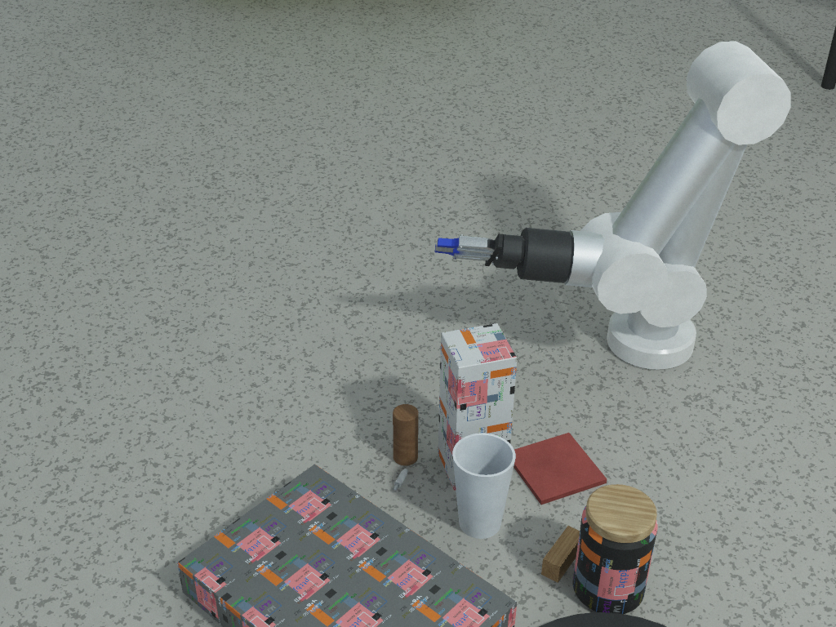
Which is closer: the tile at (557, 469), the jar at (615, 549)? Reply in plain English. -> The jar is the nearer one.
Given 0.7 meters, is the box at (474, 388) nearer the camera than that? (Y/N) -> N
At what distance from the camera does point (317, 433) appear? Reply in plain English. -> Depth: 1.4 meters.
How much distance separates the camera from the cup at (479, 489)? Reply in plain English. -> Around 1.2 meters.
